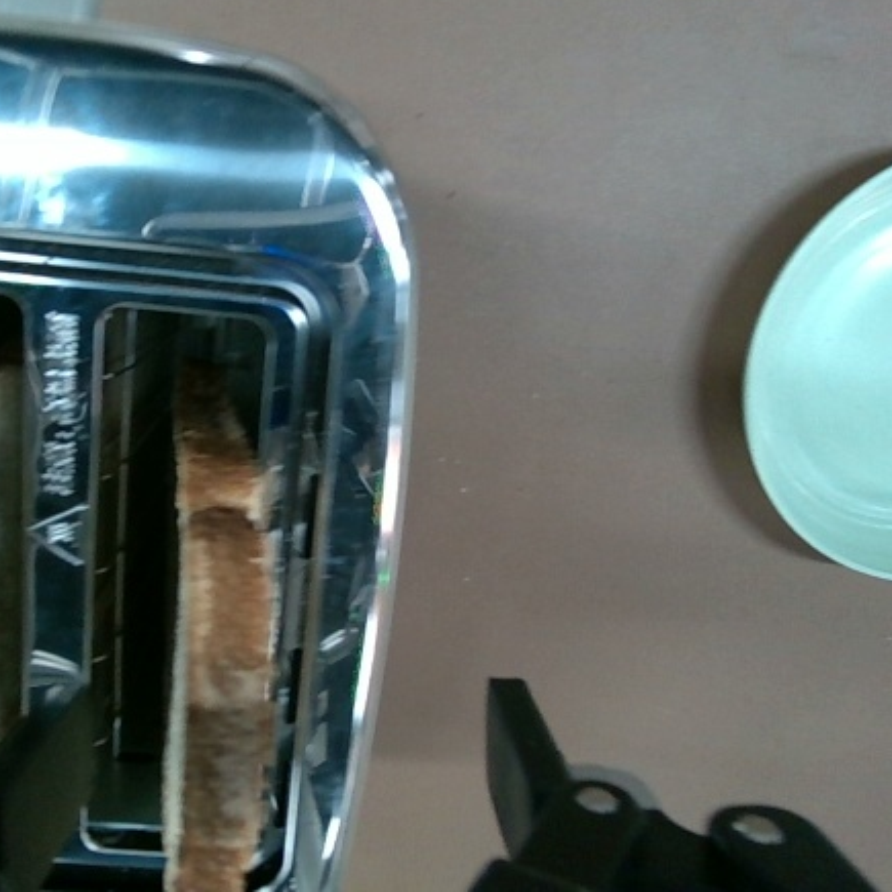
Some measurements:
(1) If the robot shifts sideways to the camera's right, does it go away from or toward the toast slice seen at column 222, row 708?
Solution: away from
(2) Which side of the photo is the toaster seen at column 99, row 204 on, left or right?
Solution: left
